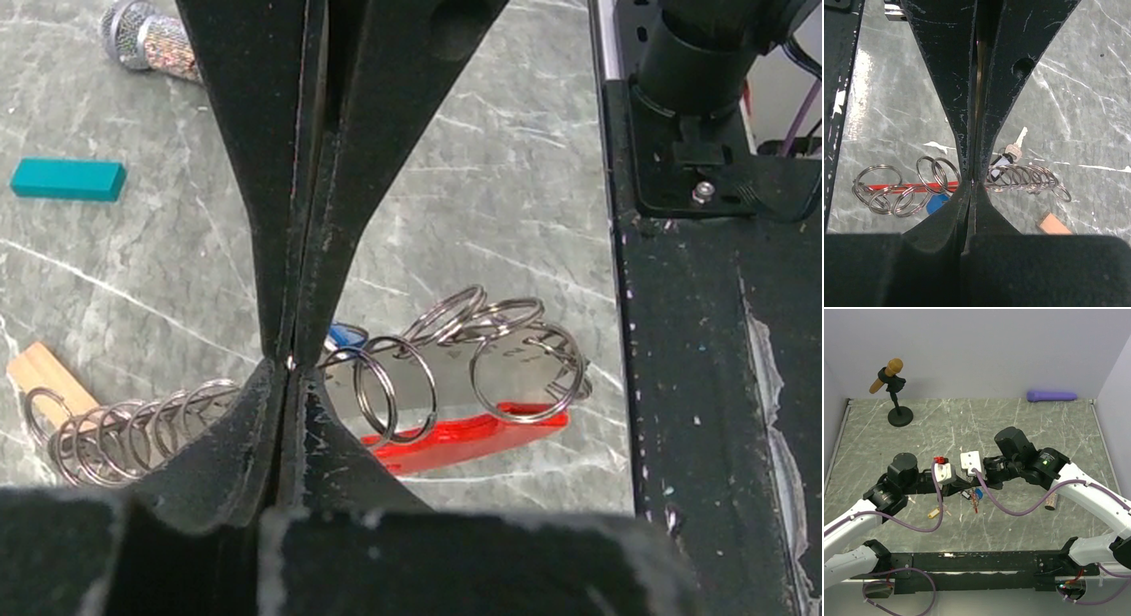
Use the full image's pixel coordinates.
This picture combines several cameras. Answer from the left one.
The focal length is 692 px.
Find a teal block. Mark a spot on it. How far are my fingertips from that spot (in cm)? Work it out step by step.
Where the fingertips would meet: at (292, 376), depth ≈ 14.9 cm
Teal block: at (65, 179), depth ≈ 47.1 cm
Forward = object depth - fingertip depth = 47.1 - 14.9 = 32.2 cm
Right of the fingertips ≈ -16.8 cm
Down from the fingertips ≈ -9.6 cm
Straight-line distance = √(forward² + right² + down²) = √(32.2² + (-16.8)² + (-9.6)²) = 37.6 cm
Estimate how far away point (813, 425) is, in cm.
34.3
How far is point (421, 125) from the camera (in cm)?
9.7
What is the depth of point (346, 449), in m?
0.096
